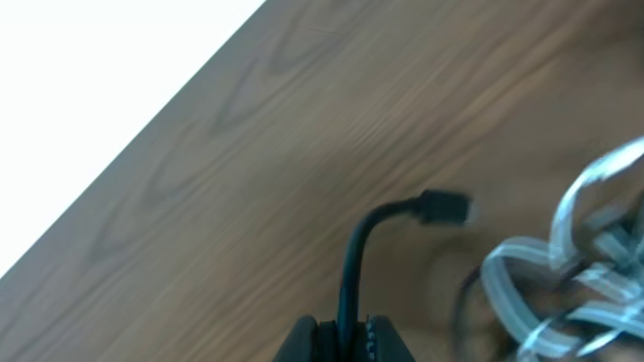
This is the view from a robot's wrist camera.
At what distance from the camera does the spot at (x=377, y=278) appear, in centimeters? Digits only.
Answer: 34.1
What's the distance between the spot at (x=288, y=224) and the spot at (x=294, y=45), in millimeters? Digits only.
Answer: 215
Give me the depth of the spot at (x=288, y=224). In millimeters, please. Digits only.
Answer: 402
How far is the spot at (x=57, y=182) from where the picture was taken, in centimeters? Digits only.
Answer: 53.7
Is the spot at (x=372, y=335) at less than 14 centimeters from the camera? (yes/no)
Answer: Yes
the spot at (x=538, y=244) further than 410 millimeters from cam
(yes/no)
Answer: No
